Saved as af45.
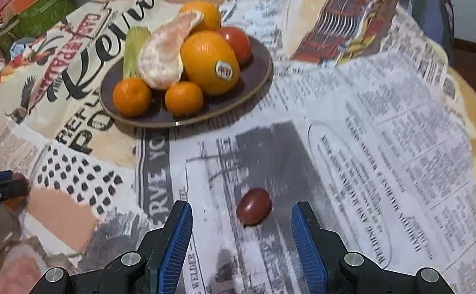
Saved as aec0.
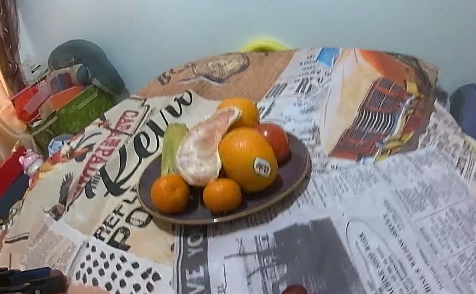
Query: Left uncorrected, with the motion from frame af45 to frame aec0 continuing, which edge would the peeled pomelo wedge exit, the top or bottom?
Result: bottom
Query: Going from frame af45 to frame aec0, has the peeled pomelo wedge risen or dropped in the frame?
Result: dropped
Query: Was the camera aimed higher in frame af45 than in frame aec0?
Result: no
